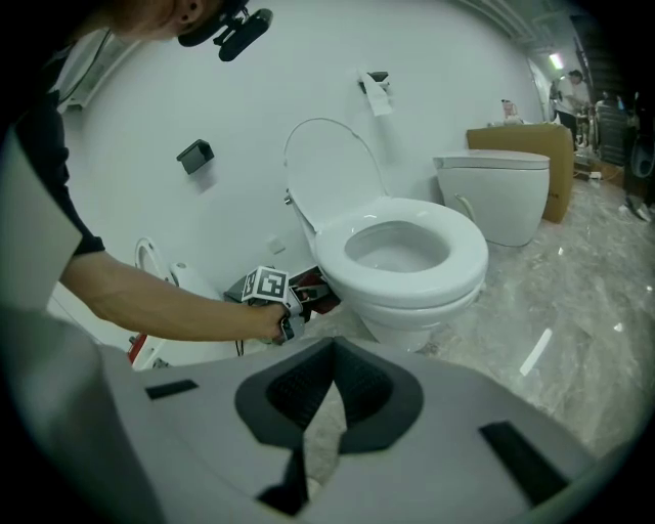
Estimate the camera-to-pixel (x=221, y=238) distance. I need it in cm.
85.5 cm
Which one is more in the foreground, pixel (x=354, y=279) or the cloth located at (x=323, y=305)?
pixel (x=354, y=279)
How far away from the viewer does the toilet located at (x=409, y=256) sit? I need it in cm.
48.9 cm
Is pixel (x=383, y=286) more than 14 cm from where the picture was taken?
yes
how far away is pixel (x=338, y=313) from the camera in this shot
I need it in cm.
74.9 cm
